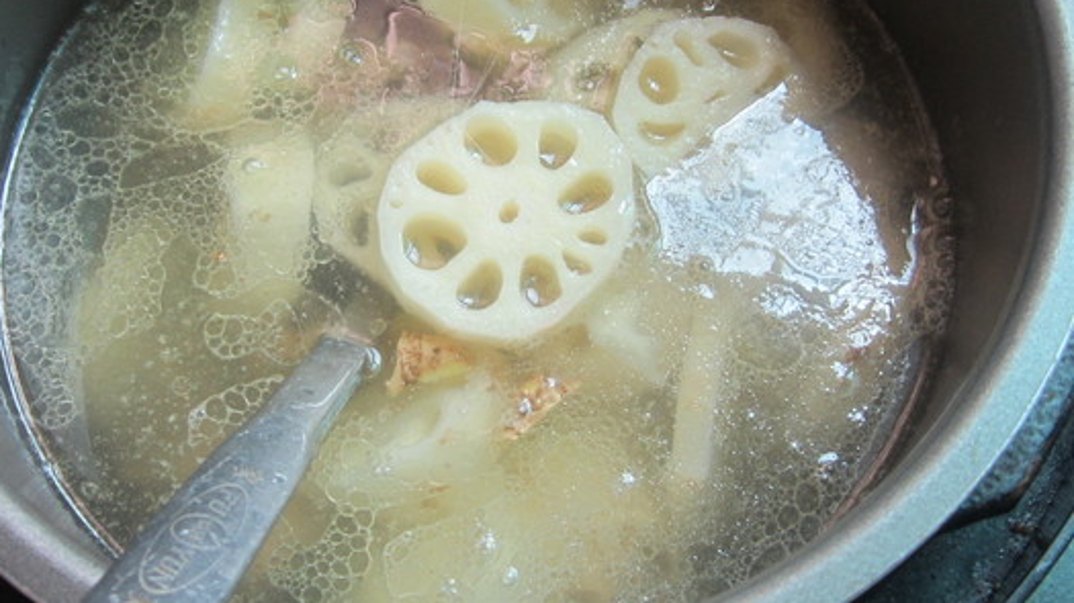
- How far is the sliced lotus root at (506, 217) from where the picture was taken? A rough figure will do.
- Around 18 inches
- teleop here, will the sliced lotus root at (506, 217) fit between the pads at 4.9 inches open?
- Yes
